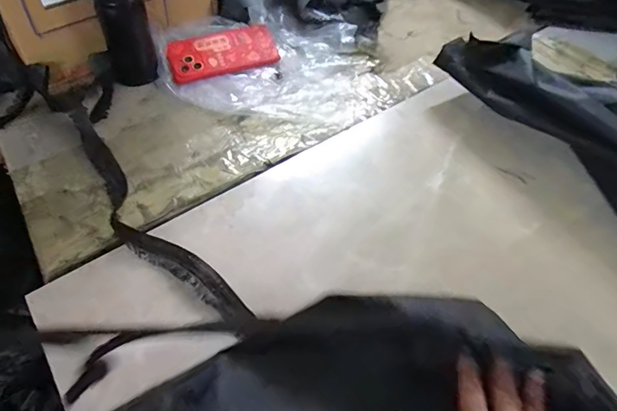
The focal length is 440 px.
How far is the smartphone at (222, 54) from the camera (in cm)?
66.6
